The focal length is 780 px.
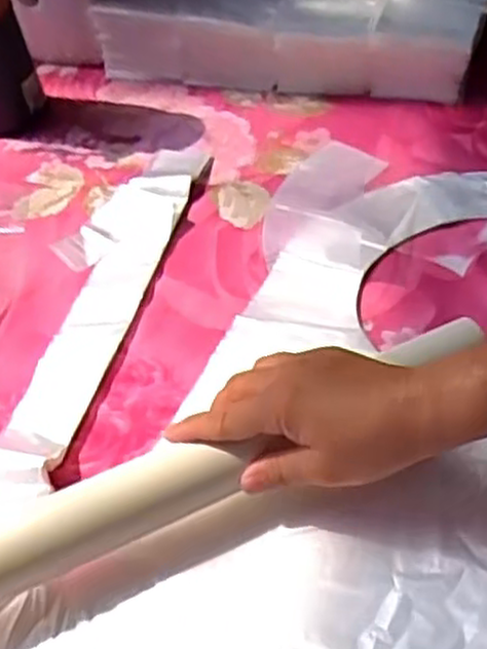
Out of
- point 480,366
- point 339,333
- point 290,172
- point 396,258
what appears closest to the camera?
point 480,366

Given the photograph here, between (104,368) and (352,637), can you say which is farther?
(104,368)

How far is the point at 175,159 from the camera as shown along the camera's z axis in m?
0.680

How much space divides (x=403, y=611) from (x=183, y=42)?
55.2 cm

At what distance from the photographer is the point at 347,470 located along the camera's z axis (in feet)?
1.242

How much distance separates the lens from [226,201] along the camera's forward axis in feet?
2.115

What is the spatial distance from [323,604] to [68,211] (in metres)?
0.401

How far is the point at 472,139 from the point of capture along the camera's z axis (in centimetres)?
67.3

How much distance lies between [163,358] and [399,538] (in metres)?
0.205

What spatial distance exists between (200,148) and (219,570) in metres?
0.394

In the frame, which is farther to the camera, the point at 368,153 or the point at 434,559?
the point at 368,153

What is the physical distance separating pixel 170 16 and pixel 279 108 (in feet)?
0.391

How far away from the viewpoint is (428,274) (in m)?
0.558

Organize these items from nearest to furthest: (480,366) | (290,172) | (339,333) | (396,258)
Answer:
1. (480,366)
2. (339,333)
3. (396,258)
4. (290,172)

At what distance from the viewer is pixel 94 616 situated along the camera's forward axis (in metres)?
0.403

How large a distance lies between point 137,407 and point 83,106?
0.371 m

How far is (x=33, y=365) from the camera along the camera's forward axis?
54.2 cm

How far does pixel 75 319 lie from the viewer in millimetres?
565

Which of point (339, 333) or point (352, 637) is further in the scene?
point (339, 333)

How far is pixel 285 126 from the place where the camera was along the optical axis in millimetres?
708

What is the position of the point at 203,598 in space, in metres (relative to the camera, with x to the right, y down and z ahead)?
(-0.020, 0.143, 0.400)

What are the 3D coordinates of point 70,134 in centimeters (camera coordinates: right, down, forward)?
(-14.6, -16.1, 73.8)

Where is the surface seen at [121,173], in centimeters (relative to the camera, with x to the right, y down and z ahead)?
(-9.6, -12.1, 68.9)
